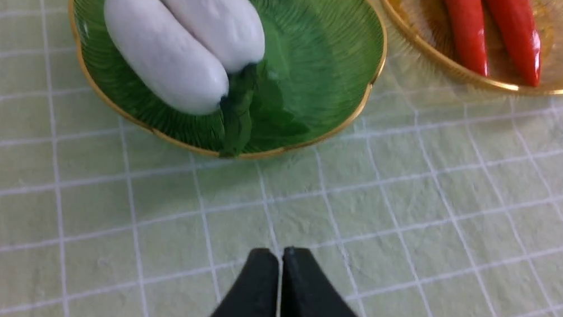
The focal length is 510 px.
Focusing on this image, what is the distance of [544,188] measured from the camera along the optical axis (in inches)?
17.15

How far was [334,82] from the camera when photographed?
43.7cm

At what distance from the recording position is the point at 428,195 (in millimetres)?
411

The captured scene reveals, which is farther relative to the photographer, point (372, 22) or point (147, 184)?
point (372, 22)

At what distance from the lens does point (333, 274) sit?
1.199 feet

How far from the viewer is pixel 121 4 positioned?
0.38m

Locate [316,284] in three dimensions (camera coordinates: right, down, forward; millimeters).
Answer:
(7, 24, 97)

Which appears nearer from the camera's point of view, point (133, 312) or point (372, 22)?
point (133, 312)

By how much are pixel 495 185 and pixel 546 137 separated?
0.08 metres

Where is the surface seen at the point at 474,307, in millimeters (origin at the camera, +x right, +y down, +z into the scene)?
(141, 109, 376)

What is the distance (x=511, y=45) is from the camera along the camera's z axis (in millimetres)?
490

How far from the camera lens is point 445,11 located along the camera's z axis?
51.2 cm

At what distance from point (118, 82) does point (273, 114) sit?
125 millimetres

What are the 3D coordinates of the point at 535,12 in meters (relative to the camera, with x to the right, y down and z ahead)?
(0.262, -0.151, 0.534)

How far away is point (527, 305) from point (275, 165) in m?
0.22

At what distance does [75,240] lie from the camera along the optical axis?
0.34 metres

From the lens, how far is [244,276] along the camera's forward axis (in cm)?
10.0

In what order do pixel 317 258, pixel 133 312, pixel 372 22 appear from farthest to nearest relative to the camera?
pixel 372 22 > pixel 317 258 > pixel 133 312

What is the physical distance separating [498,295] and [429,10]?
0.28m

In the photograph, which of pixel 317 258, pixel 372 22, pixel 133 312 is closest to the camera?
pixel 133 312

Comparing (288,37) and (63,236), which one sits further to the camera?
(288,37)

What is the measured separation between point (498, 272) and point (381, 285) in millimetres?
96

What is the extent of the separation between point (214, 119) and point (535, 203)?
27.4 centimetres
